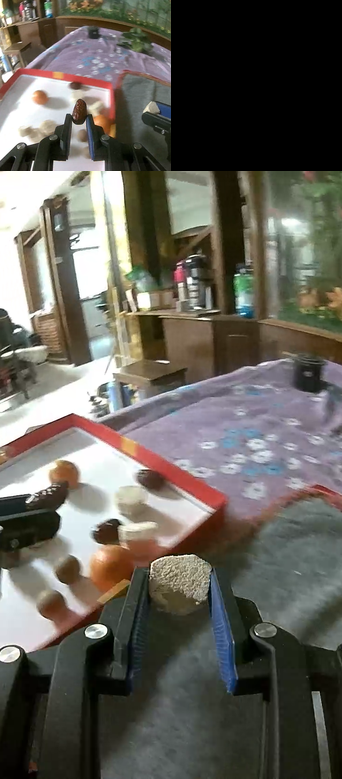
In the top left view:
A string stretched from the spot at 130,82 to the spot at 59,116 would measure 8.3 in.
A string stretched from the spot at 34,41 to the dark brown date seen at 79,112 would measure 62.6 in.
A string stretched from the spot at 48,88 to the spot at 111,56 would measure 10.6 in.
